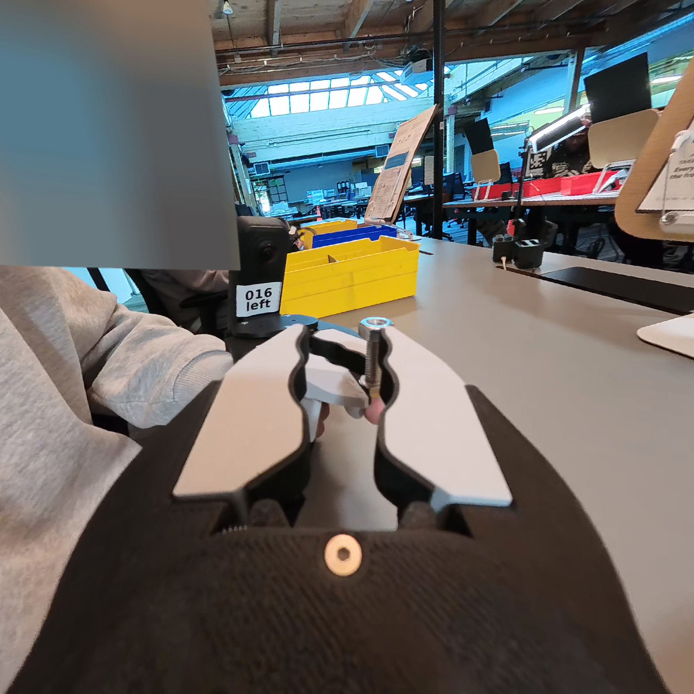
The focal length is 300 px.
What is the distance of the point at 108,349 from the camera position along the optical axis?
1.130 feet

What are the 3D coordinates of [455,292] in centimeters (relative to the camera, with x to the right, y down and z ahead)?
(22.2, -11.1, 61.9)

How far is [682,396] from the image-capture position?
279 mm

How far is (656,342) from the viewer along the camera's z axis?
353 millimetres

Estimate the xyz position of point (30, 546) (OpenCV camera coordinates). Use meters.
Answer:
(-0.198, 0.125, 0.189)

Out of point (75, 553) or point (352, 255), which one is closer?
point (75, 553)

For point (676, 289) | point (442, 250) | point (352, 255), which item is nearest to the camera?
point (676, 289)

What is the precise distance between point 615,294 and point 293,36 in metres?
6.71

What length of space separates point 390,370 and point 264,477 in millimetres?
52

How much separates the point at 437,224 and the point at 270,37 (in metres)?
5.08

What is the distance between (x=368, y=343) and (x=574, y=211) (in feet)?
7.94

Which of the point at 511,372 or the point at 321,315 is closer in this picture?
the point at 511,372

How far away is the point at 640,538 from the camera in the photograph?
0.598 ft

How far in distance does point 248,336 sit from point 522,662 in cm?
21.5

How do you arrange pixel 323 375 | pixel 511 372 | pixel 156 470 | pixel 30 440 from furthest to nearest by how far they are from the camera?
pixel 511 372 → pixel 30 440 → pixel 323 375 → pixel 156 470

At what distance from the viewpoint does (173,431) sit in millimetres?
76

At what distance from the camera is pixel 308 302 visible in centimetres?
56.6

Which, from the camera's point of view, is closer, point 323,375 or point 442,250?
point 323,375

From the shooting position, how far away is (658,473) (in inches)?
8.52

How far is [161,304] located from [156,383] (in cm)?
95.5

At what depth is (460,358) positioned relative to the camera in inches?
15.39

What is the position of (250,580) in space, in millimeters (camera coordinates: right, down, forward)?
(-15, 36, 47)

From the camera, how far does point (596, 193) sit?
1.81 metres
